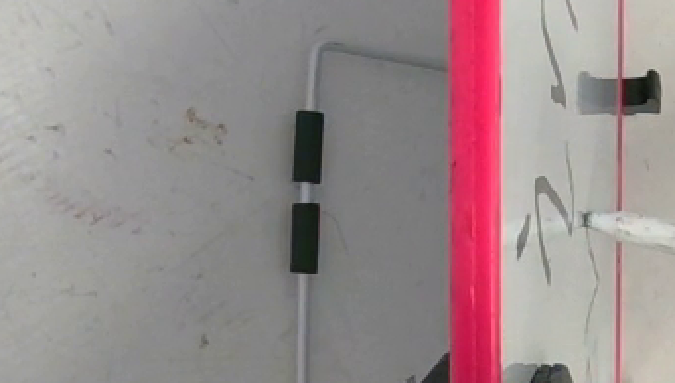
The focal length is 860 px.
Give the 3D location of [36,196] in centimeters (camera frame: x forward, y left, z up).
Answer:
(29.7, 9.2, -0.3)

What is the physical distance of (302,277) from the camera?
1.089ft

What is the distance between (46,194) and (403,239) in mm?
130

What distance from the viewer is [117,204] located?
1.007 feet

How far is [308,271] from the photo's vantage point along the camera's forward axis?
33.1 cm

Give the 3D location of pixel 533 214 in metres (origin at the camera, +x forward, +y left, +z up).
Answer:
(0.128, -0.030, -0.003)

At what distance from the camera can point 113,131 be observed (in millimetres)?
309

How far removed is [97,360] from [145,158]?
0.069 meters

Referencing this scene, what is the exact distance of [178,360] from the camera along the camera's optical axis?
31.1 cm

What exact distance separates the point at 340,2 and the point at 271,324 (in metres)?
0.126

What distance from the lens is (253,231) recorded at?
12.81 inches

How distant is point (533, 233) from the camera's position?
12.7 cm

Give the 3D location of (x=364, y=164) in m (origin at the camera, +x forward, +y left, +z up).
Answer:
(0.346, -0.012, 0.010)

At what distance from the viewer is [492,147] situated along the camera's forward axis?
3.85 inches

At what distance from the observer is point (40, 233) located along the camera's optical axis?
0.297 meters

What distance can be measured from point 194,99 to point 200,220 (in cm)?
4.2
